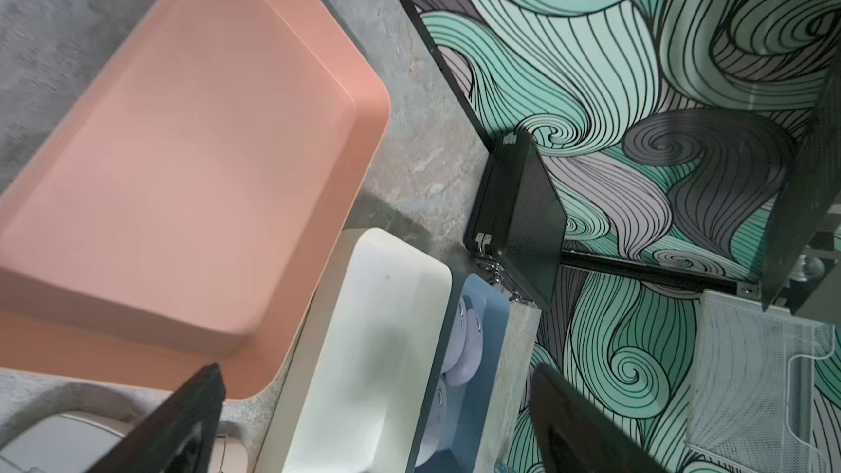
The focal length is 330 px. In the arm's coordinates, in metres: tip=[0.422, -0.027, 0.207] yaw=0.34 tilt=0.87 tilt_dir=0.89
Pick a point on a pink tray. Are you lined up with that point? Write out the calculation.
Pink tray: pixel (142, 262)
Going straight down, the gripper lands at: (179, 255)
Gap right in the picture: about -0.021 m
Gap up in the picture: about 0.000 m
Picture right, in the arm's axes = (cos(yaw), sin(yaw)) = (cos(0.34), sin(0.34)) = (0.943, 0.333)
Picture up, in the arm's axes = (-sin(yaw), cos(yaw)) = (-0.333, 0.943)
Move = gap right * picture right + gap up * picture up = -0.021 * (0.943, 0.333) + 0.000 * (-0.333, 0.943) = (-0.020, -0.007) m
Target = tip + move = (0.422, -0.027) + (-0.020, -0.007) = (0.402, -0.034) m
Distance to move = sqrt((-0.020)^2 + (-0.007)^2) = 0.021 m
Lined up (within 0.02 m)? 0.021 >= 0.02, so no
